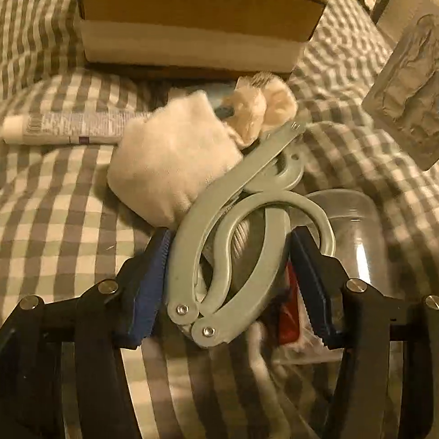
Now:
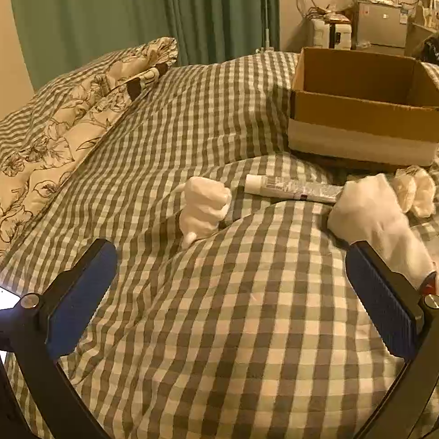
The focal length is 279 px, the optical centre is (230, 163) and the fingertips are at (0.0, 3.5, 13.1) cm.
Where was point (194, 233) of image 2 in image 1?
out of view
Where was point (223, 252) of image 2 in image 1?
out of view
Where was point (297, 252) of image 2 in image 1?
[58, 253]
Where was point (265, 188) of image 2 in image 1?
[28, 134]
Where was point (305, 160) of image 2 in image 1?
[110, 74]
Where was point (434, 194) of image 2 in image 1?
[295, 113]
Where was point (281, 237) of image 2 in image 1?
[38, 225]
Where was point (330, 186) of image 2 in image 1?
[127, 116]
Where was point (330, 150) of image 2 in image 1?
[140, 56]
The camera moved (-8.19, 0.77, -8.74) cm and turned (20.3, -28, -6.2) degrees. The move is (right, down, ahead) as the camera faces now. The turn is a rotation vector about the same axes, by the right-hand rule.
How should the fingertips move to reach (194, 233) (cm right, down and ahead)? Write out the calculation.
In image 1: out of view, so can't triangulate
Depth: about 25.2 cm
Right of the camera: about -3.3 cm
Down from the camera: about 6.5 cm
Offset = (right, down, depth) - fingertips = (-3.3, 6.5, 25.2) - (0.0, 3.5, 13.1) = (-3.3, 3.0, 12.1) cm
Between the fingers? no
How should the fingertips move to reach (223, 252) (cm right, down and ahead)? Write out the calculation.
In image 1: out of view, so can't triangulate
Depth: about 21.4 cm
Right of the camera: about -0.6 cm
Down from the camera: about 7.1 cm
Offset = (right, down, depth) - fingertips = (-0.6, 7.1, 21.4) - (0.0, 3.5, 13.1) = (-0.6, 3.6, 8.3) cm
Between the fingers? no
